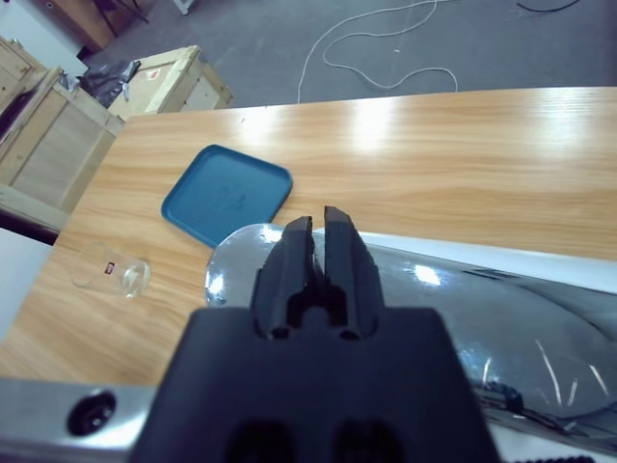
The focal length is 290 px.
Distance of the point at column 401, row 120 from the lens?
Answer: Roughly 40.5 cm from the viewpoint.
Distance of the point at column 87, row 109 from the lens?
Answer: Roughly 97.1 cm from the viewpoint.
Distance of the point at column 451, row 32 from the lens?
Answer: Roughly 144.0 cm from the viewpoint.
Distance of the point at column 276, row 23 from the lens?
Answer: Roughly 203.9 cm from the viewpoint.
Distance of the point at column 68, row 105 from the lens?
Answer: Roughly 91.8 cm from the viewpoint.
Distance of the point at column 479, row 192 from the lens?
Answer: Roughly 33.0 cm from the viewpoint.
